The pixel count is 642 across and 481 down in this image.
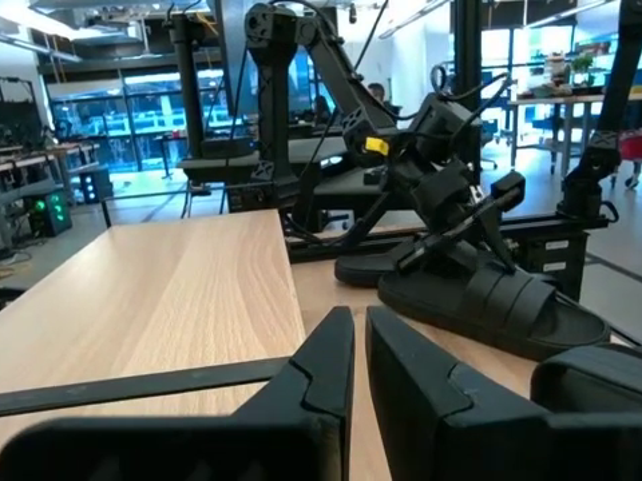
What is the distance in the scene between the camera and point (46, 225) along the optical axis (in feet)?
15.06

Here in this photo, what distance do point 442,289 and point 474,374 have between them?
493 millimetres

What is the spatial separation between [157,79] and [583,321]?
552.9 centimetres

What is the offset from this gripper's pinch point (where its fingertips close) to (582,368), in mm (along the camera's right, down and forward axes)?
(175, 69, 193)

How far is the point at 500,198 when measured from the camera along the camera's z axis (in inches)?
20.18

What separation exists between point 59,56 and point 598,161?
19.237ft

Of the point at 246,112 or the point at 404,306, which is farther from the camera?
the point at 246,112

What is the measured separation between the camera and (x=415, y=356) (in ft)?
0.25

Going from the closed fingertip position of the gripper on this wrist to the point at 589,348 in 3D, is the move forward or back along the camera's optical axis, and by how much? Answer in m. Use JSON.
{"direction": "forward", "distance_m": 0.223}

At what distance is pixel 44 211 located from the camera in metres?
4.55

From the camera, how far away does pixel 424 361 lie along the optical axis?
74mm

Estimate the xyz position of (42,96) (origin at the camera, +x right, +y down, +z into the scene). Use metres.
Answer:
(-3.362, -1.732, 5.140)

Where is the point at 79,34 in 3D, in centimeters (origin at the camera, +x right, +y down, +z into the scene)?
(-282.1, -241.3, 499.3)

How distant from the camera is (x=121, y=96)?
16.842 feet

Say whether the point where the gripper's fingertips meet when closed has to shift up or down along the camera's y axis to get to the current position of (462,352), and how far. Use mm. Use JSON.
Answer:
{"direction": "down", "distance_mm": 99}

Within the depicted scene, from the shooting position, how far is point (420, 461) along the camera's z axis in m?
0.07

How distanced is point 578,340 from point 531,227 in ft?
1.38

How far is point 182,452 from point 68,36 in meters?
6.23

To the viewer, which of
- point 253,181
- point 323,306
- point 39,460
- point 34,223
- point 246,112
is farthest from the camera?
point 34,223

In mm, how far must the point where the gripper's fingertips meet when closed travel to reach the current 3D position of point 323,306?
500

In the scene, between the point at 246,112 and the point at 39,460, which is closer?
the point at 39,460

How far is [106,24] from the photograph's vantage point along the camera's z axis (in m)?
5.00

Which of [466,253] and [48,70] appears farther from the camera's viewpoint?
[48,70]

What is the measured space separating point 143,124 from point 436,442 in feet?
18.94

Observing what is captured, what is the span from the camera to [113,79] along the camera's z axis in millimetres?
5103

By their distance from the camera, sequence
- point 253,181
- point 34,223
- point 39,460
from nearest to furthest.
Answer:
point 39,460 → point 253,181 → point 34,223

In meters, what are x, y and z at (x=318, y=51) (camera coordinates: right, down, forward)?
(-0.003, -0.266, 0.611)
